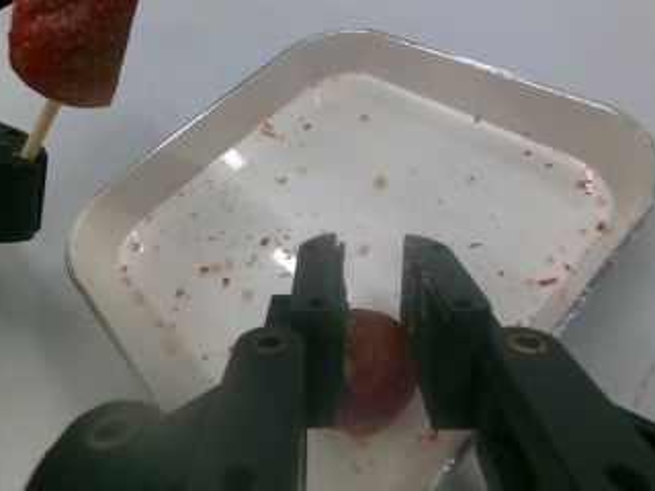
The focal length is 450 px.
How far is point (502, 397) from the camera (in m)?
0.062
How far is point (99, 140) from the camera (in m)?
0.222
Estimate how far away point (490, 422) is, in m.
0.068
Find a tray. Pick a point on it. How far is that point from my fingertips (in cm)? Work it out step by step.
Where the fingertips would meet: pixel (365, 279), depth: about 11.2 cm
Tray: pixel (381, 140), depth: about 16.9 cm
Ahead = object depth - fingertip depth = 16.9 - 11.2 = 5.7 cm
Right of the fingertips: about 1.1 cm
Down from the fingertips: about -4.9 cm
Distance = sqrt(ahead^2 + right^2 + down^2) = sqrt(5.7^2 + 1.1^2 + (-4.9)^2) = 7.6 cm
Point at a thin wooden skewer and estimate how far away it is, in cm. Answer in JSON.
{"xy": [46, 117], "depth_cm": 9.5}
